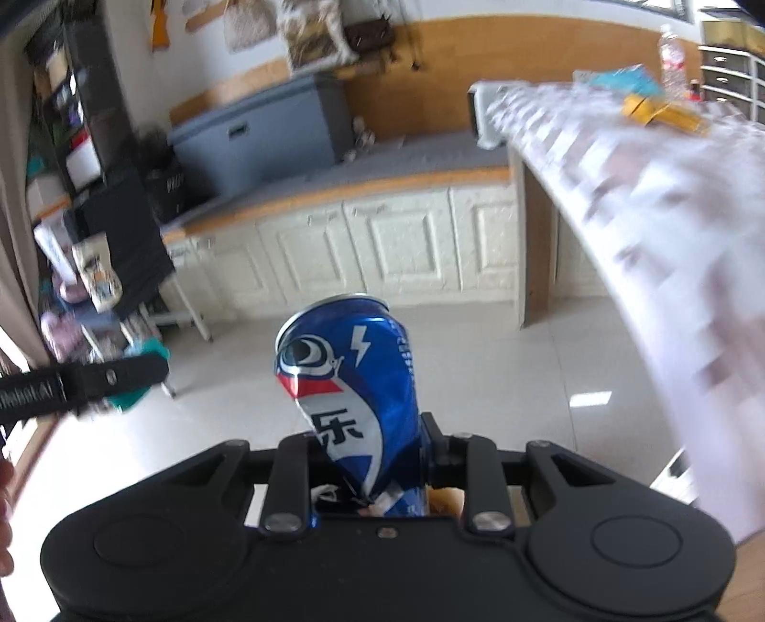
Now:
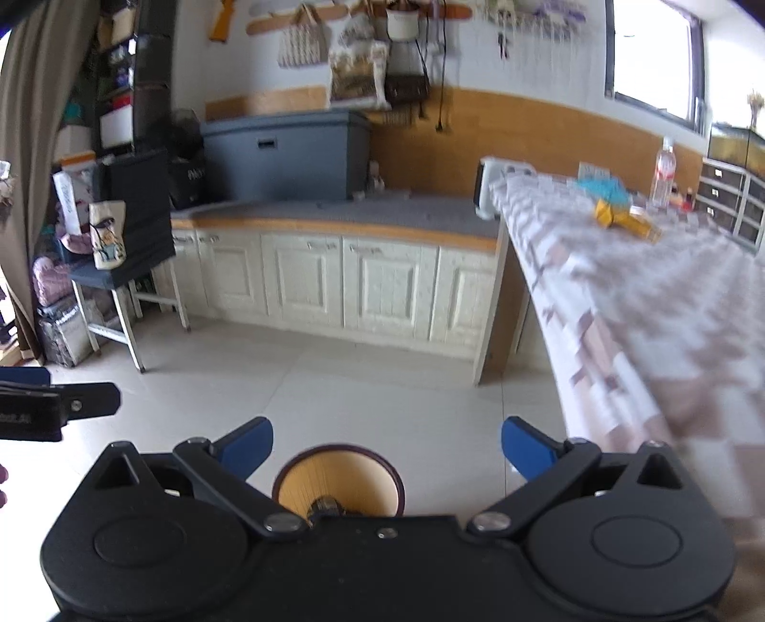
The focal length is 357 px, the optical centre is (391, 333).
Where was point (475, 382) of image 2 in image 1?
[520, 324]
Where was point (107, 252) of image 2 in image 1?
[102, 290]
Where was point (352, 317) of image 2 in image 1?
[374, 284]
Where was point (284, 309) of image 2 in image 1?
[302, 293]
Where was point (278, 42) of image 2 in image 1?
[221, 29]
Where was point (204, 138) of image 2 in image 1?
[173, 146]
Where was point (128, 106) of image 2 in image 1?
[87, 141]
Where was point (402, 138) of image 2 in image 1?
[379, 87]
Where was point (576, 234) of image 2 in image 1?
[625, 137]
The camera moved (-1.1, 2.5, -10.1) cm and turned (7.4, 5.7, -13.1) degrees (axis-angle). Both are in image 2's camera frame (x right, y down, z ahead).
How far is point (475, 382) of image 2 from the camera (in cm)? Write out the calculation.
In image 1: (520, 324)
Lens distortion: small
With the camera's turn undone = (520, 324) rotated by (-7.4, -5.7, 13.1) degrees = (476, 394)
Parallax in y = 394 - 382 = 12 px
Pixels from centre = 394 - 333 = 61 px
Depth = (focal length * move down - pixels from centre * move ahead) / parallax = (357 * 2.5 - 61 * (-10.1)) / 12 = (892.5 - (-616.1)) / 12 = 1508.6 / 12 = 125.7 cm
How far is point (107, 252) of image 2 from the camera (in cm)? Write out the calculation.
In image 1: (102, 290)
Lens distortion: too large to triangulate
Estimated depth ≈ 89.9 cm
